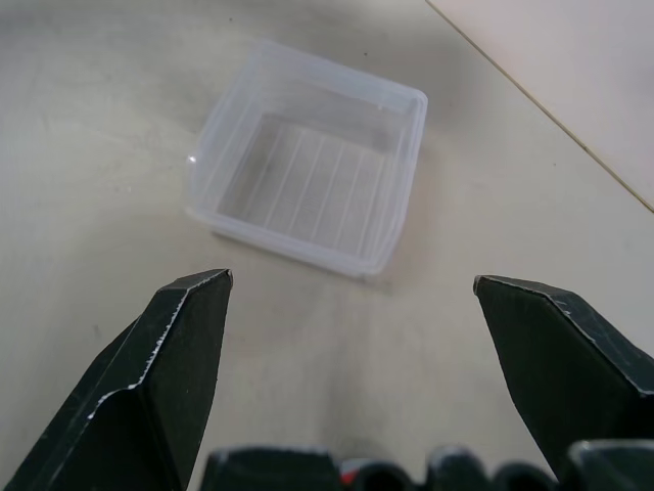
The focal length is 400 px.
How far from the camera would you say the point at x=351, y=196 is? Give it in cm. Estimated at 23.6 centimeters.
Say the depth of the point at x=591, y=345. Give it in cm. The point at x=591, y=345 sits about 6.4 centimeters away.
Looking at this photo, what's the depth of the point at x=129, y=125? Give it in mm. Looks like 228 millimeters.
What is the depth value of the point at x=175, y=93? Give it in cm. About 24.6 centimeters.
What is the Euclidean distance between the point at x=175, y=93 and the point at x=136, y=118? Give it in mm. It's about 30 millimeters.
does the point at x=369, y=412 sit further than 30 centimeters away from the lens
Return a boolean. false
